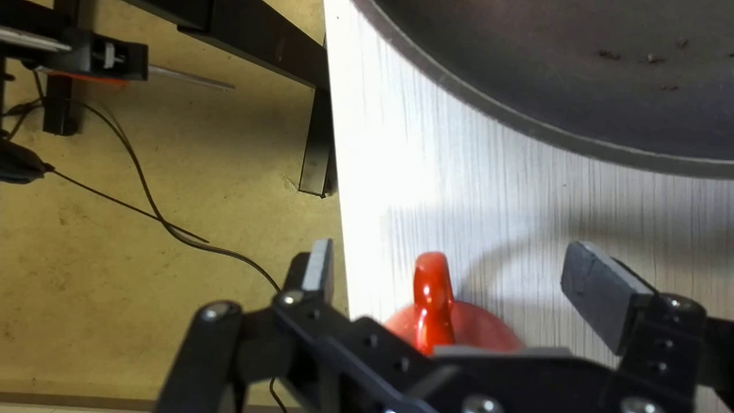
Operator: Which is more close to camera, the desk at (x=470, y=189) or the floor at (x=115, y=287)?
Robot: The desk.
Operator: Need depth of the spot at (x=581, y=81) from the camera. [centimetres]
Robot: 17.9 centimetres.
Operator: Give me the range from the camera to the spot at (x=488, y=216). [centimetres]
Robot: 21.0 centimetres.
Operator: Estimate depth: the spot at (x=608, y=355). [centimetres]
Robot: 20.4 centimetres.
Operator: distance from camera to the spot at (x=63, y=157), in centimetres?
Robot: 144.7 centimetres.
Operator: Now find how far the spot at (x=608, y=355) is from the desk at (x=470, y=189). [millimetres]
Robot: 104 millimetres.
